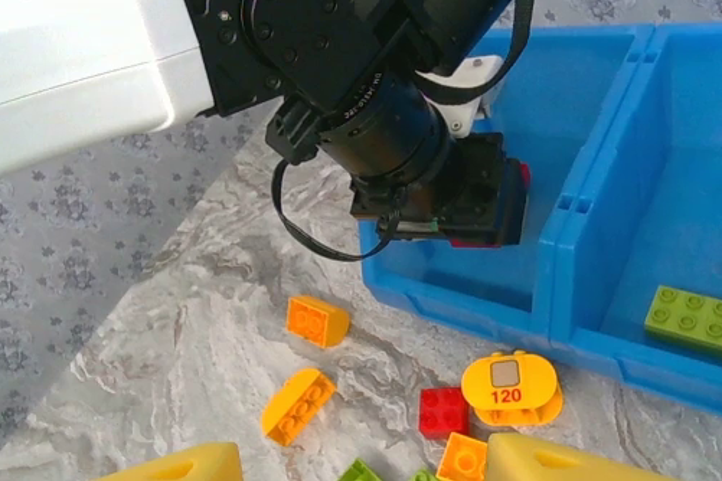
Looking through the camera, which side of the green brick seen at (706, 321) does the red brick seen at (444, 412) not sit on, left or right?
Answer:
right
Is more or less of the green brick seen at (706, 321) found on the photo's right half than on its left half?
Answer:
more
